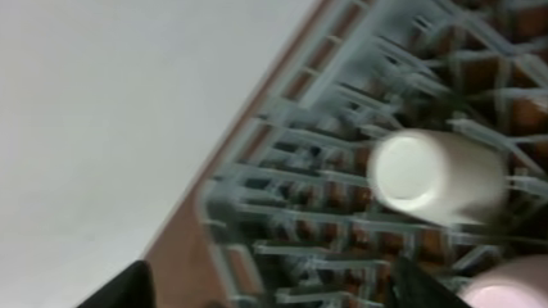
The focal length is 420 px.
Point (476, 153) is at a depth of 31 centimeters.
Between point (434, 266) and point (154, 54), the one that lies farther from the camera is point (154, 54).
The actual distance between point (476, 153) and point (154, 54) is close to 36 centimeters.
